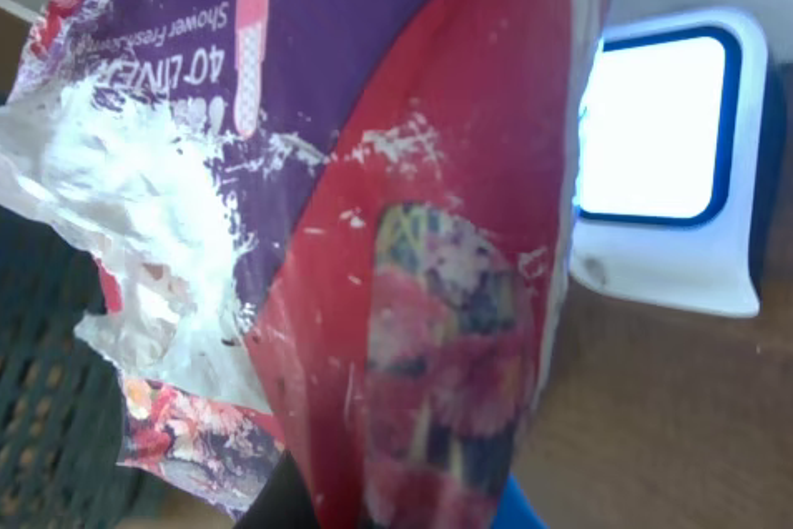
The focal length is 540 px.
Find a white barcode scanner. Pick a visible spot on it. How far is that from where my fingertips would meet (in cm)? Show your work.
Where the fingertips would meet: pixel (384, 425), depth ≈ 9.5 cm
White barcode scanner: pixel (684, 105), depth ≈ 22.8 cm
Ahead = object depth - fingertip depth = 22.8 - 9.5 = 13.3 cm
Right of the fingertips ≈ 12.7 cm
Down from the fingertips ≈ -8.7 cm
Total distance = √(ahead² + right² + down²) = √(13.3² + 12.7² + (-8.7)²) = 20.3 cm
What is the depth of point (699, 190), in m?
0.222
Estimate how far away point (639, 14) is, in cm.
27.2
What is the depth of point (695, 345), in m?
0.264
